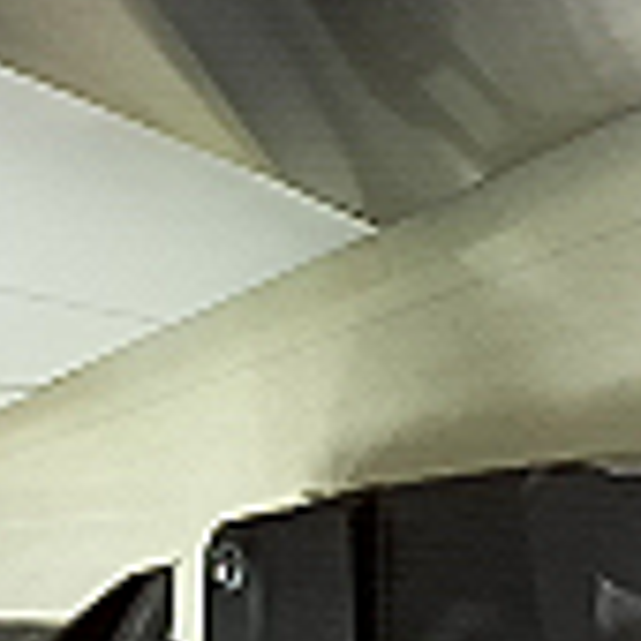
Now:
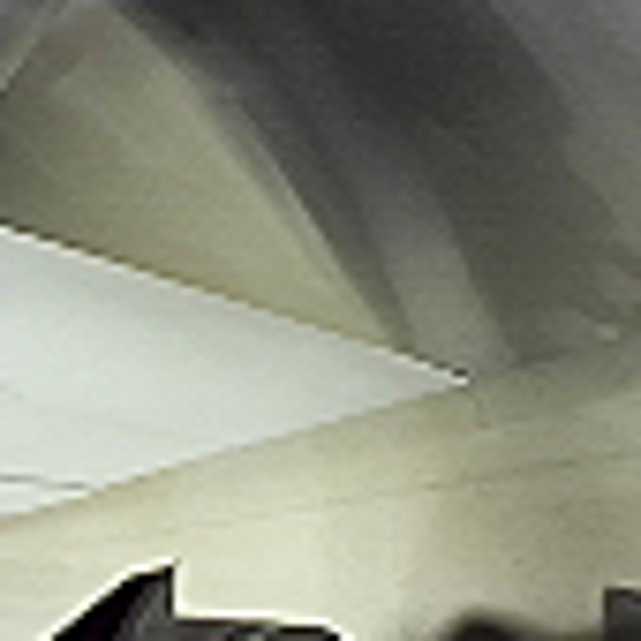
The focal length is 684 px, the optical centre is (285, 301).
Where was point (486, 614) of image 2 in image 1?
[399, 418]
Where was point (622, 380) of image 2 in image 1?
[496, 216]
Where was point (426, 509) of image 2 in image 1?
[345, 346]
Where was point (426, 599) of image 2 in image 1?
[350, 418]
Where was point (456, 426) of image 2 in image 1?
[366, 275]
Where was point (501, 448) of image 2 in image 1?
[404, 286]
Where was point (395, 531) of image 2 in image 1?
[321, 370]
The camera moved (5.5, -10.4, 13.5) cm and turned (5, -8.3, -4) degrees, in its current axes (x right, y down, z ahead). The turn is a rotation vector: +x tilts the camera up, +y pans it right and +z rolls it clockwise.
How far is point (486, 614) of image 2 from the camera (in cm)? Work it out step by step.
In image 1: (399, 418)
Lens distortion: small
Without the rotation = (399, 418) rotated by (-5, 8.3, 4) degrees = (496, 498)
Disparity in y = 498 - 614 = -116 px
Pixels from centre = 498 - 301 = 197 px
Depth = (focal length * move down - pixels from centre * move ahead) / disparity = (684 * (-10.4) - 197 * 13.5) / (-116) = (-7113.6 - 2659.5) / (-116) = -9773.1 / (-116) = 84.3 cm
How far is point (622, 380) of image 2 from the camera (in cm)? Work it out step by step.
In image 1: (496, 216)
Lens distortion: small
Without the rotation = (496, 216) rotated by (-5, 8.3, 4) degrees = (612, 292)
Disparity in y = 292 - 380 = -88 px
Pixels from centre = 292 - 301 = -9 px
Depth = (focal length * move down - pixels from centre * move ahead) / disparity = (684 * (-10.4) - (-9) * 13.5) / (-88) = (-7113.6 - (-121.5)) / (-88) = -6992.1 / (-88) = 79.5 cm
